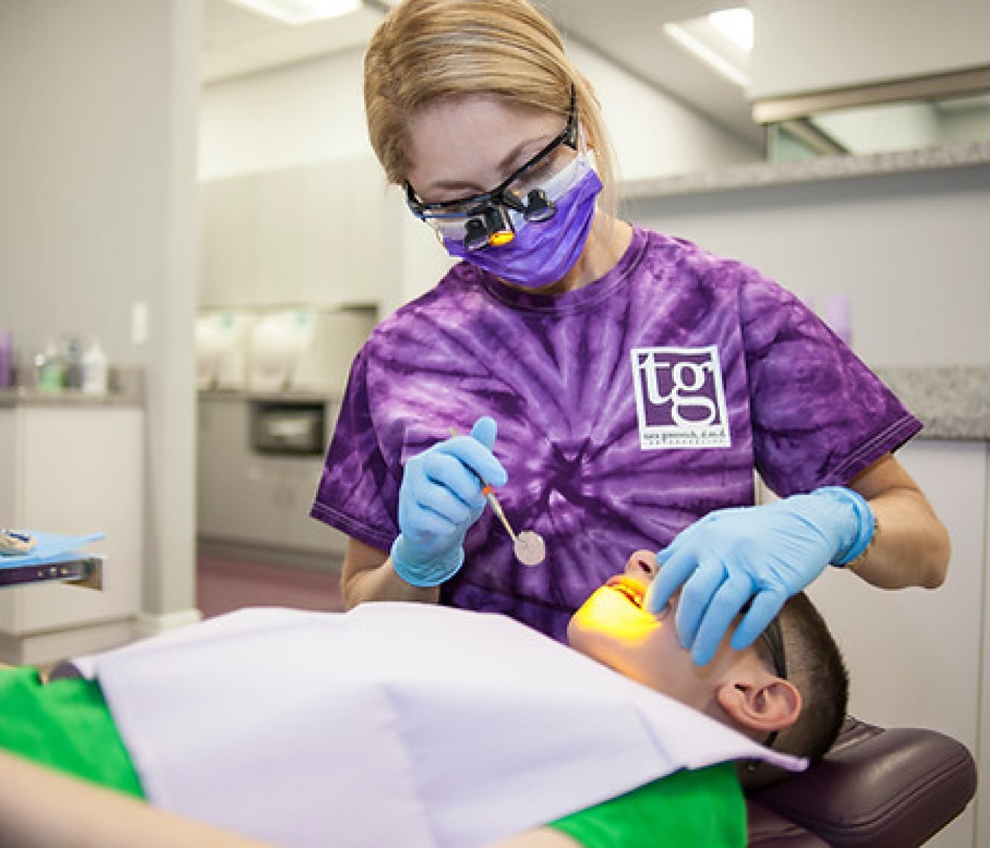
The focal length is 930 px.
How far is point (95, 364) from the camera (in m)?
3.412
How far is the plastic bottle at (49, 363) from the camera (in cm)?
343.0
